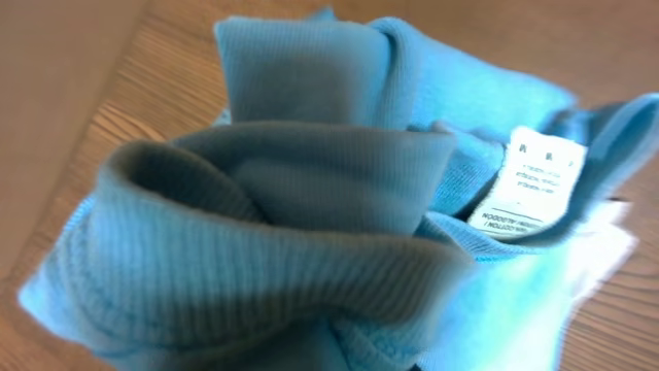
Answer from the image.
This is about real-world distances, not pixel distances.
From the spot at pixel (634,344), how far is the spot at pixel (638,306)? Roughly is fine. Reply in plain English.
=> Around 3 centimeters.
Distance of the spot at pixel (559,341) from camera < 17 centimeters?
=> No
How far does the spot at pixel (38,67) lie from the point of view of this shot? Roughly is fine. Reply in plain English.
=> Looks like 40 centimeters.
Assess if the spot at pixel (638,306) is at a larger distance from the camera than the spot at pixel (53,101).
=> No
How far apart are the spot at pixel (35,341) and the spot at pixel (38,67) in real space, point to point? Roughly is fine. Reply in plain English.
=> That's roughly 33 centimeters.
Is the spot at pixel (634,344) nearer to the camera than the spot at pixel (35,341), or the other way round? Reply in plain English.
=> Pretty sure it's the spot at pixel (634,344).
